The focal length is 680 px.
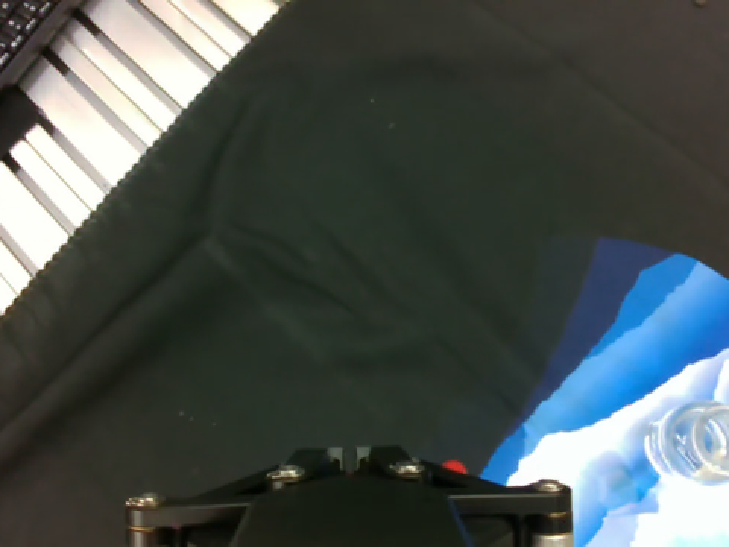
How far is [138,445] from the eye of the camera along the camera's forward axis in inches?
17.99

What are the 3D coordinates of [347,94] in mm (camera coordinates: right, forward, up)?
(-13, 521, 135)

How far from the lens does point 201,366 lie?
0.47 meters

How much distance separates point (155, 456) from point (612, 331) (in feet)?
1.02

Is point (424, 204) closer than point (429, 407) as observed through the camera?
No

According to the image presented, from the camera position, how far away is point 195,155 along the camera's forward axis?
51.8 cm

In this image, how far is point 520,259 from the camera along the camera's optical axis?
470 mm

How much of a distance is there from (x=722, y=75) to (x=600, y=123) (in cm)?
9.3

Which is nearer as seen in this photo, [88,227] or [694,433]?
[694,433]

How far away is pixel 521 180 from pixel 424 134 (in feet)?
0.26

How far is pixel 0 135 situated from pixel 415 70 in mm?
331

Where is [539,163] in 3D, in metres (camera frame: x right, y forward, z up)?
(0.124, 0.490, 0.078)

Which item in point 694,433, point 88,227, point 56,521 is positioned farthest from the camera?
point 88,227

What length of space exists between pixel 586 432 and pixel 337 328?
173 millimetres

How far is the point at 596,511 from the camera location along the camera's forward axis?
419 millimetres

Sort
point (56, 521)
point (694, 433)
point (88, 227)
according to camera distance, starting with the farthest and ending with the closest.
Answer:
point (88, 227) → point (56, 521) → point (694, 433)

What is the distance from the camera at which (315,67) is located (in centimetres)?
53.1

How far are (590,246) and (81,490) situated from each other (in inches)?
14.84

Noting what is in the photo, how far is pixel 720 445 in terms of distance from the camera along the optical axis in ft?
1.19

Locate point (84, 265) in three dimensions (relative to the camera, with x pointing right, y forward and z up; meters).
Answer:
(-0.204, 0.497, 0.006)

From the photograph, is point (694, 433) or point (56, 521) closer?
point (694, 433)

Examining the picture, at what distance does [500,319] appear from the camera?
18.09 inches

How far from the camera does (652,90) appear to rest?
49.7cm
